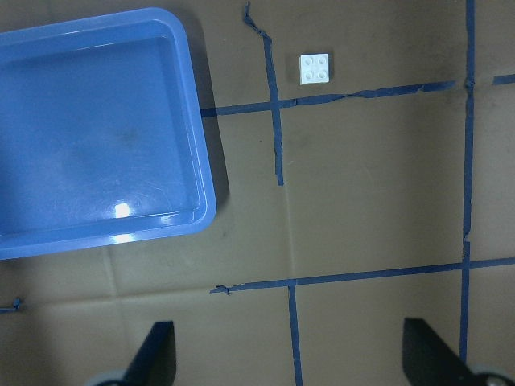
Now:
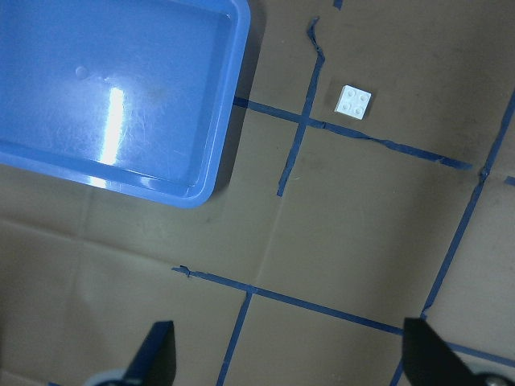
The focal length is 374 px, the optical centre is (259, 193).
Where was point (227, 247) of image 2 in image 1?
[252, 252]
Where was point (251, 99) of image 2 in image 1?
[217, 105]
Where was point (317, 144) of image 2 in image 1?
[297, 122]
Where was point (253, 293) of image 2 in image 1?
[295, 285]
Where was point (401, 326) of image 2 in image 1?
[450, 262]
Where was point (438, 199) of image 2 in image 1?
[435, 126]
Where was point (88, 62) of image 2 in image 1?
[56, 133]
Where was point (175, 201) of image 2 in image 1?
[186, 229]
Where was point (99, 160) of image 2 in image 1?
[102, 218]
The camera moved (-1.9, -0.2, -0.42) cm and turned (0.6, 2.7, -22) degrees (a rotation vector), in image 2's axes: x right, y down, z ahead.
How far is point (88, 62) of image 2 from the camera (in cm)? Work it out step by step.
Same point in image 1: (56, 133)
Lens distortion: small
Corrected for the turn = (56, 133) rotated by (-0.6, -2.7, 22) degrees = (71, 59)
Disparity in x = 71 - 88 = -17 px
Pixels from centre = 71 - 259 = -188 px
Depth = (focal length * move right - pixels from centre * move ahead) / disparity = (374 * (-1.9) - (-188) * (-0.42)) / (-17) = (-710.6 - 78.96) / (-17) = -789.56 / (-17) = 46.4 cm
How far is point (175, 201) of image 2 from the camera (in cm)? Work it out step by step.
Same point in image 1: (186, 229)
Lens distortion: small
Corrected for the turn = (186, 229) rotated by (-0.6, -2.7, 22) degrees = (159, 200)
Disparity in x = 159 - 175 = -16 px
Pixels from centre = 159 - 259 = -100 px
Depth = (focal length * move right - pixels from centre * move ahead) / disparity = (374 * (-1.9) - (-100) * (-0.42)) / (-16) = (-710.6 - 42) / (-16) = -752.6 / (-16) = 47.0 cm
